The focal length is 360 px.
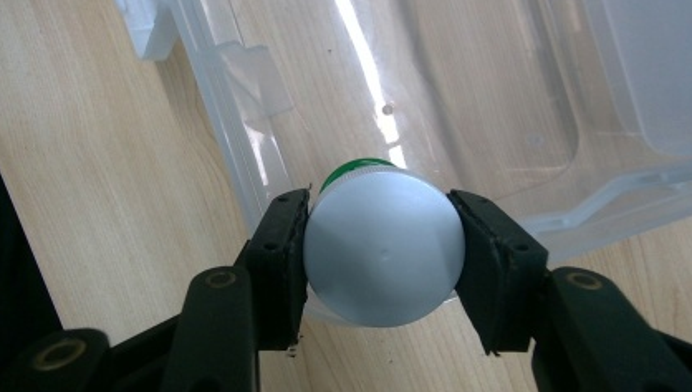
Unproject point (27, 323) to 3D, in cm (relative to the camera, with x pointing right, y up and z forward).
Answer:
(-26.0, -10.4, 29.3)

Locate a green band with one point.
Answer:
(353,166)

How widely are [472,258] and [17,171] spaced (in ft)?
0.850

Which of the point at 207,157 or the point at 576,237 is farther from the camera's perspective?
the point at 207,157

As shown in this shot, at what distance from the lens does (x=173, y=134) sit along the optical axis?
0.213 m

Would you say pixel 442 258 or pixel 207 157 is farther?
pixel 207 157

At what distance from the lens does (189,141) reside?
21.3 centimetres

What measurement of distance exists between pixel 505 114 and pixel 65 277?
0.282 metres

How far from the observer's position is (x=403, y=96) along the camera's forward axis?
21.5 cm

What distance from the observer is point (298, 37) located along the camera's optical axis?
212 millimetres

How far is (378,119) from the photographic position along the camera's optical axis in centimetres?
21.5

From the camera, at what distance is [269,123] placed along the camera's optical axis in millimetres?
213

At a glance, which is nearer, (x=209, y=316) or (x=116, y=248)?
(x=209, y=316)

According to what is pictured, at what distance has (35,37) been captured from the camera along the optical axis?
20.9cm

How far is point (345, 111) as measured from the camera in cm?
21.4

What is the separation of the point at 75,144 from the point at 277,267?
0.679ft

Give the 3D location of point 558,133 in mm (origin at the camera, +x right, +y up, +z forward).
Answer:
(131, 39, 220)

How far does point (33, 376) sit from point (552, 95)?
25.5 centimetres
